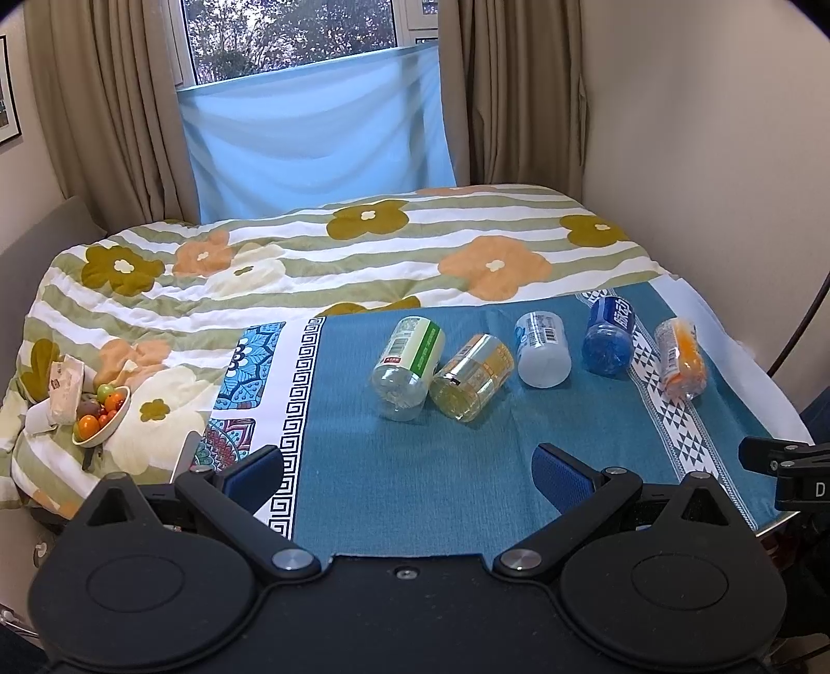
<question>If the green-labelled cup @ x=410, y=361 should be pushed toward the white cup @ x=542, y=348, do the fingers go on its right or left side in the camera image?</question>
<answer>left</answer>
<question>Cutting the photo along a vertical line between the blue cup @ x=610, y=335 and the yellow cup @ x=472, y=376, which half, right or left, would the blue cup @ x=610, y=335 end up in?</question>
<answer>right</answer>
<question>For someone standing across from the camera and looking straight back at it, is the blue cup @ x=610, y=335 to the right or left of the green-labelled cup @ x=410, y=361?</question>
<answer>left</answer>
<question>To set a cup down right next to the white cup @ x=542, y=348, which side of the image should it go on, right or left?</question>
<answer>right</answer>
<question>Which side of the yellow cup @ x=472, y=376 is the inner side, facing the orange cup @ x=680, y=358, in the image, left or right?</question>
<answer>right</answer>
